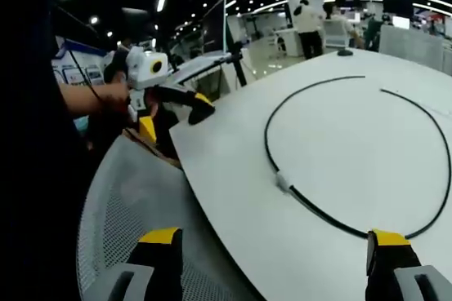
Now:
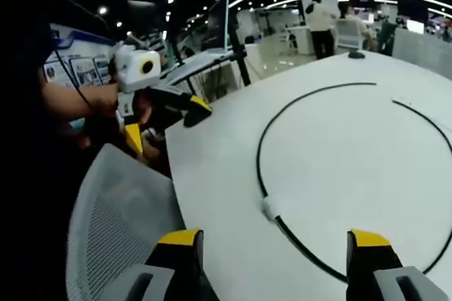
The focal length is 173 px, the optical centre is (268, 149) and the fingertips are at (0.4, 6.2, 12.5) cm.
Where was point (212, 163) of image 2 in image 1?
[220, 154]
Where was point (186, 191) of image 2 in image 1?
[199, 178]
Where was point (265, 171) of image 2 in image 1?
[274, 152]
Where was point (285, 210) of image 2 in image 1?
[296, 181]
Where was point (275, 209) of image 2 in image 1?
[289, 181]
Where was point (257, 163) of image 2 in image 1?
[265, 146]
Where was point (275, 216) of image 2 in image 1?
[289, 186]
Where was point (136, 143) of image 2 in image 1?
[151, 133]
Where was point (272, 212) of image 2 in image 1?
[286, 183]
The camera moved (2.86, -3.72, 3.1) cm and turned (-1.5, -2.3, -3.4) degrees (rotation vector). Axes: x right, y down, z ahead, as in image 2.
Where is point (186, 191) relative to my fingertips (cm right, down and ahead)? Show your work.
Match in image 1: (199, 178)
Lens distortion: too large to triangulate
Depth by eye ≈ 29.4 cm
Right of the camera ≈ -15.4 cm
Down from the camera ≈ 8.0 cm
From the fingertips = (right, down, depth) - fingertips = (-15.4, 8.0, 29.4) - (0.4, 6.2, 12.5) = (-15.8, 1.8, 16.9) cm
Between the fingers? no
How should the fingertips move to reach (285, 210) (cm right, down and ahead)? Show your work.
Match in image 1: (296, 181)
Lens distortion: small
With the camera's turn undone = (296, 181) rotated by (1.5, 2.3, 3.4) degrees = (301, 178)
Shift in y = 178 - 210 = -32 px
Pixels from centre = 178 - 149 = 29 px
Depth = (focal length * move down - pixels from centre * move ahead) / shift = (173 * (-3.72) - 29 * 3.1) / (-32) = (-643.56 - 89.9) / (-32) = -733.46 / (-32) = 22.9 cm
Right of the camera ≈ 2.4 cm
Down from the camera ≈ 8.5 cm
From the fingertips = (right, down, depth) - fingertips = (2.4, 8.5, 22.9) - (0.4, 6.2, 12.5) = (2.0, 2.3, 10.4) cm
Between the fingers? no
